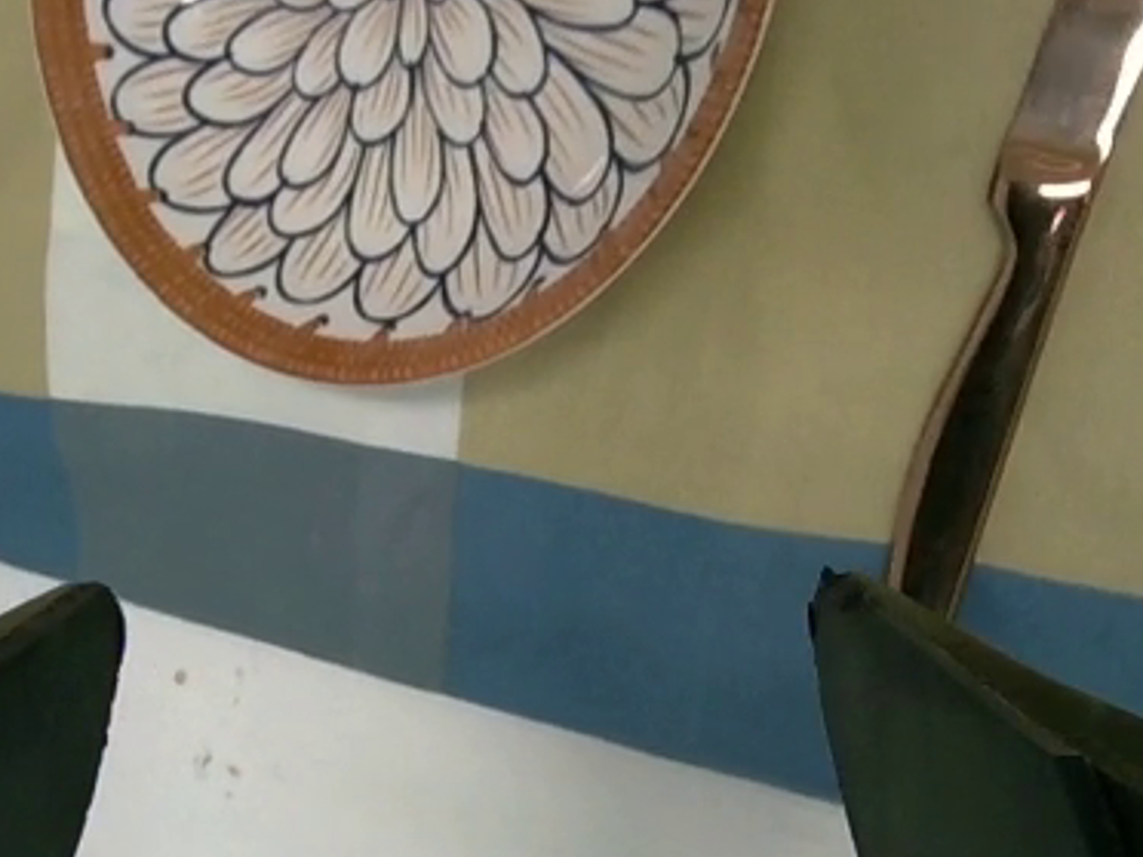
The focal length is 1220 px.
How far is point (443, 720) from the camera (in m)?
0.329
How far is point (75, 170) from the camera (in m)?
0.322
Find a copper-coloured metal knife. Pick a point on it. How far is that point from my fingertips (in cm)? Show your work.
Where the fingertips would meet: at (463, 605), depth: about 14.9 cm
Copper-coloured metal knife: at (1055, 164), depth: about 23.6 cm
Forward = object depth - fingertip depth = 23.6 - 14.9 = 8.7 cm
Right of the fingertips: about 11.3 cm
Down from the fingertips: about -7.5 cm
Total distance = sqrt(forward^2 + right^2 + down^2) = sqrt(8.7^2 + 11.3^2 + (-7.5)^2) = 16.1 cm
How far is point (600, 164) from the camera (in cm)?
27.1
